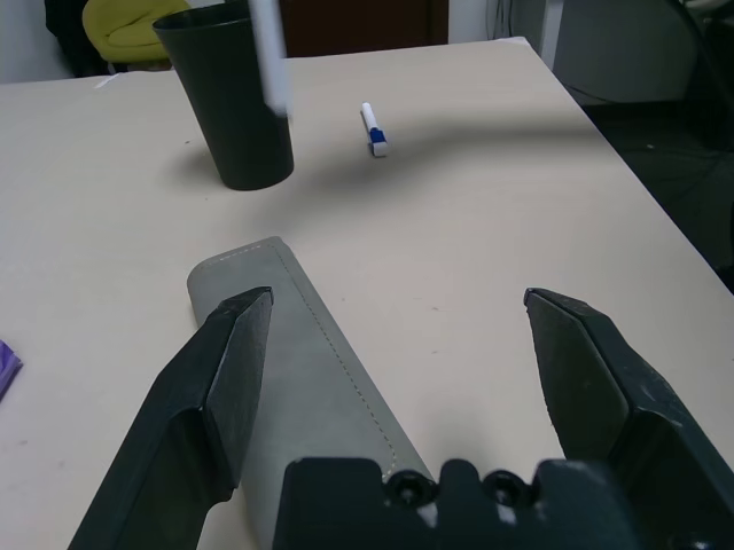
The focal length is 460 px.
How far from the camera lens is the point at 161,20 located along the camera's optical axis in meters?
0.301

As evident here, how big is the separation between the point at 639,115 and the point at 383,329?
7.528 ft

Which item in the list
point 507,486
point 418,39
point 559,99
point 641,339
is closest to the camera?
point 507,486

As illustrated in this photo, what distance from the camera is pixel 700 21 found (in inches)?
68.96

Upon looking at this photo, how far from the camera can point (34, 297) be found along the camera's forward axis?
0.274 meters

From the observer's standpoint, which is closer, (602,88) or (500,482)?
(500,482)

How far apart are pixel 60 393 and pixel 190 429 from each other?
182 millimetres

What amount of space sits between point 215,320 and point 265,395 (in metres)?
0.081

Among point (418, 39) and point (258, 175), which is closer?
point (258, 175)

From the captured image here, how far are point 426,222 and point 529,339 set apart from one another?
0.362 ft

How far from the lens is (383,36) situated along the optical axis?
145.5 cm

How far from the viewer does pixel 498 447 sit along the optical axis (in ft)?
0.563

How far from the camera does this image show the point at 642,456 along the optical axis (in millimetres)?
78

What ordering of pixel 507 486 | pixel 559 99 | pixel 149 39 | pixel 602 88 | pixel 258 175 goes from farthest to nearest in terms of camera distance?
pixel 602 88 → pixel 149 39 → pixel 559 99 → pixel 258 175 → pixel 507 486

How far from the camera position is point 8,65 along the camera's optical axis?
5.456ft

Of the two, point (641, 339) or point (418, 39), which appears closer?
point (641, 339)

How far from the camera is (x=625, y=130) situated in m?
2.019

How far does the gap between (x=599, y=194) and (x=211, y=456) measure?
0.292 metres

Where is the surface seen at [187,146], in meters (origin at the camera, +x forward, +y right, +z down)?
(0.430, -0.174, -0.124)

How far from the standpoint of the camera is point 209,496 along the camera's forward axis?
0.085 m

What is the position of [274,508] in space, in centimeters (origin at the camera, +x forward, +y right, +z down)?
(14.1, -3.0, 7.4)

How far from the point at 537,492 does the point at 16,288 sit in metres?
0.333

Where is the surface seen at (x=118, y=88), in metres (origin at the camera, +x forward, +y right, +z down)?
(0.608, -0.340, -0.254)
